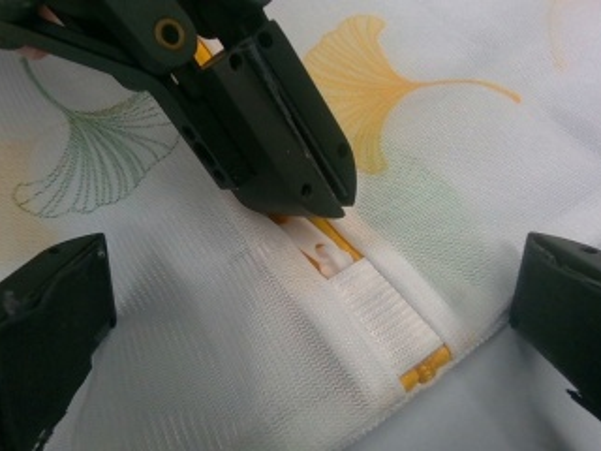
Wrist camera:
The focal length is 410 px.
Could you work out the distance between the point at (x=408, y=416) and the point at (x=382, y=389), in cm?
It comes to 0.7 cm.
What's the range from the camera to the point at (x=382, y=389), in cm?
Maybe 8.9 cm.
Which has more distance from the camera: the point at (x=27, y=288) or the point at (x=12, y=175)?
The point at (x=12, y=175) lies farther out.
So how far away from us is the point at (x=451, y=382) in this picture, in cm?
9.1 cm from the camera.
